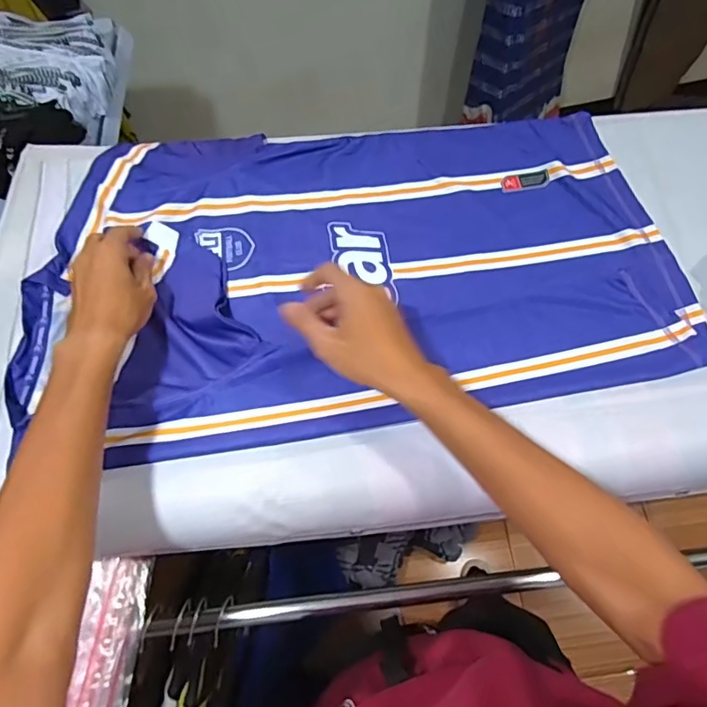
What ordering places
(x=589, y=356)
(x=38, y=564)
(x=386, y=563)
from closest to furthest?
(x=38, y=564) < (x=589, y=356) < (x=386, y=563)

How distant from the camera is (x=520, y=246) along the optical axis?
0.584 m

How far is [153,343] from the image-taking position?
54.0 cm

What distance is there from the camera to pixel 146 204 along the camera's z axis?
0.598m

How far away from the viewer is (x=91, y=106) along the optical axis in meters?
0.777

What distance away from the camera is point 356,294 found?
1.471 ft

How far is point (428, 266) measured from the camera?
22.54 inches

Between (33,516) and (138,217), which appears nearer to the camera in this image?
(33,516)

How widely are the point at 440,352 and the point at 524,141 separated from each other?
0.982 ft

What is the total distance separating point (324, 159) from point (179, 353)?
28.5cm

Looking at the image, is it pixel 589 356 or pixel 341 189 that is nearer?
pixel 589 356

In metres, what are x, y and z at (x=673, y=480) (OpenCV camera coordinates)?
(0.304, 0.119, 0.492)

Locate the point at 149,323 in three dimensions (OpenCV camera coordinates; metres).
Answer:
(-0.209, -0.032, 0.545)

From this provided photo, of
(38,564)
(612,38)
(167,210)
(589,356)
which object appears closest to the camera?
(38,564)

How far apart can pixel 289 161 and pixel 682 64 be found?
5.837 ft

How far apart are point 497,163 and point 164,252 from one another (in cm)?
41.3

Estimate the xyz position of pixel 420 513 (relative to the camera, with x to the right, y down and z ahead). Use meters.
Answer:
(0.062, 0.147, 0.490)

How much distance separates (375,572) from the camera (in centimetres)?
122.2

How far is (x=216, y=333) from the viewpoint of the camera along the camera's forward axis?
54.4 centimetres

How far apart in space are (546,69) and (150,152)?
1.379m

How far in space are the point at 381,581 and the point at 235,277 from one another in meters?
0.902

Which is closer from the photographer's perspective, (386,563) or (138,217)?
(138,217)

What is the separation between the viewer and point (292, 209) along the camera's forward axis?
0.610m
